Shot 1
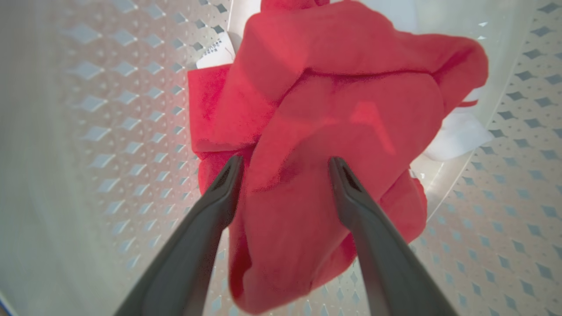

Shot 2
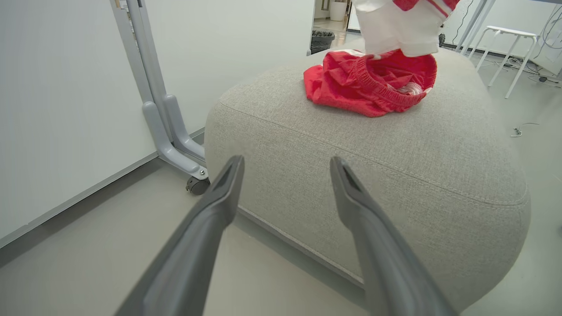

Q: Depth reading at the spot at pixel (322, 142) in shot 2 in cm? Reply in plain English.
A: Relative to the camera, the spot at pixel (322, 142) in shot 2 sits at a depth of 31.3 cm.
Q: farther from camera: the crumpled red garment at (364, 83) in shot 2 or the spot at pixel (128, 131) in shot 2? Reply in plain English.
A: From the camera's viewpoint, the farther of the crumpled red garment at (364, 83) in shot 2 and the spot at pixel (128, 131) in shot 2 is the spot at pixel (128, 131) in shot 2.
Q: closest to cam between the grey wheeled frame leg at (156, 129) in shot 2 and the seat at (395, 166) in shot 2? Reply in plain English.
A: Checking the grey wheeled frame leg at (156, 129) in shot 2 against the seat at (395, 166) in shot 2, the one with less depth is the seat.
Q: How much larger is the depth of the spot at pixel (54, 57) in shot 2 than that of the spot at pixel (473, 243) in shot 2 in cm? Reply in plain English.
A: Compared with the spot at pixel (473, 243) in shot 2, the spot at pixel (54, 57) in shot 2 is farther from the lens by 15.2 cm.
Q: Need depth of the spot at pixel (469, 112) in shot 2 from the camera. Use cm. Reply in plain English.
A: The spot at pixel (469, 112) in shot 2 has a depth from the camera of 36.0 cm.
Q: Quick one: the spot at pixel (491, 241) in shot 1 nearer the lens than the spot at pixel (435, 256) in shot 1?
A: Yes.
